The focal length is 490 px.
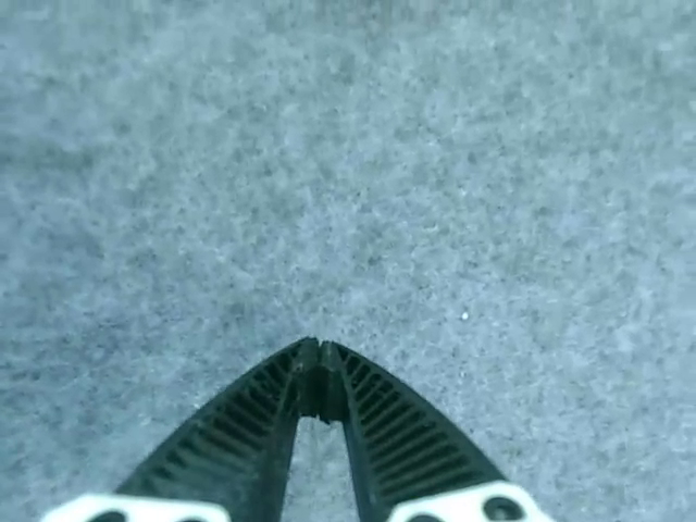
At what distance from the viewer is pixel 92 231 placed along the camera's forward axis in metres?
0.141

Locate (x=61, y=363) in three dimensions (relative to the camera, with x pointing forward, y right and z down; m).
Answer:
(0.141, -0.086, 0.029)

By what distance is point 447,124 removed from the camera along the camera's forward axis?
0.144m

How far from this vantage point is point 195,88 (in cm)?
14.1

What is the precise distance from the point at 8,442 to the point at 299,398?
0.093 meters

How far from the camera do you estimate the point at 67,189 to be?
14.0 cm

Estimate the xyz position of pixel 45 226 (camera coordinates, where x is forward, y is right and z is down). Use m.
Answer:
(0.140, -0.090, -0.010)

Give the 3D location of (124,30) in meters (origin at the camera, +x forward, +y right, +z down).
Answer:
(0.140, -0.067, -0.066)

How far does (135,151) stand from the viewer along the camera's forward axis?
14.1 cm

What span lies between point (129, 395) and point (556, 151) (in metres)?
0.143

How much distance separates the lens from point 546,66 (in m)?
0.145

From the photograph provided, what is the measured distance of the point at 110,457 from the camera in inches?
5.57

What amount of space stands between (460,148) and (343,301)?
0.186 ft

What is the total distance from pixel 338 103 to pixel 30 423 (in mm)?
128

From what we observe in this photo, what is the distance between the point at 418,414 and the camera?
0.330 feet

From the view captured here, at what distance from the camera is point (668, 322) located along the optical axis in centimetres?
14.7

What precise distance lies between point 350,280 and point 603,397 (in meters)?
0.083

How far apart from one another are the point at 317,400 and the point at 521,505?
56mm
